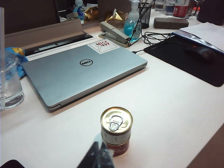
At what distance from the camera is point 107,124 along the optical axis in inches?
10.01

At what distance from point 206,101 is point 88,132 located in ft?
0.966

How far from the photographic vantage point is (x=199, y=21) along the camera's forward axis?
2.890 feet

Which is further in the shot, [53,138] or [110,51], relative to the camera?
[110,51]

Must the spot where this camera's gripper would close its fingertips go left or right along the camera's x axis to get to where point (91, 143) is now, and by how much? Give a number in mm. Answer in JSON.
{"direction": "left", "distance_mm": 36}

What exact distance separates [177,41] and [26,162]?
0.633 metres

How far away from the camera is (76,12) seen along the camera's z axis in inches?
32.08

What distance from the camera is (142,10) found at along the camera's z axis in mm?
738

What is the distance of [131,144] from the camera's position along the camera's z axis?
0.303 metres

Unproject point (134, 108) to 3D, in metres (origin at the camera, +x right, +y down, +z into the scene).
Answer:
(0.045, 0.057, 0.373)

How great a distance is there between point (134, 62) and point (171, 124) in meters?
0.220

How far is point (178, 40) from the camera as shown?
66.0 centimetres

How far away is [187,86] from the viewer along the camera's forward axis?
0.441 meters

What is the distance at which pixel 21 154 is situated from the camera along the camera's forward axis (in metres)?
0.284

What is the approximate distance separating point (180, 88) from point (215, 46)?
0.948 ft

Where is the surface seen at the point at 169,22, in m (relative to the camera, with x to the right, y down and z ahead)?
(0.258, -0.289, 0.751)

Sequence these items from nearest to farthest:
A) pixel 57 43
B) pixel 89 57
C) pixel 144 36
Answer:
pixel 89 57, pixel 57 43, pixel 144 36

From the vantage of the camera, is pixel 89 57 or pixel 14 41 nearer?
pixel 89 57

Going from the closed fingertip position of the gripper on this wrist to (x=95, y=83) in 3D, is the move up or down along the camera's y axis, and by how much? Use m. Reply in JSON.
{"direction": "up", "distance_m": 0.039}

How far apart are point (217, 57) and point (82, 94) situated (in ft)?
1.595

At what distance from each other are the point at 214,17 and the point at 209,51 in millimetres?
421

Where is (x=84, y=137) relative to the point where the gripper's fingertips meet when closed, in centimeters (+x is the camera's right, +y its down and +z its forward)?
(-5.0, 6.6, 21.8)

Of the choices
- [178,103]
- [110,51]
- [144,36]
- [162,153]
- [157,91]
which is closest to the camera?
[162,153]

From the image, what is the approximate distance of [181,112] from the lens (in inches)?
14.49

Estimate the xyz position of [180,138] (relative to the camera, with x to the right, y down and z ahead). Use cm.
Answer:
(12.9, 10.7, 31.5)

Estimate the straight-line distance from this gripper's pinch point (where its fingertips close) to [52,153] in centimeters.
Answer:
23.5

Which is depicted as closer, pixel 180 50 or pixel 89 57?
pixel 89 57
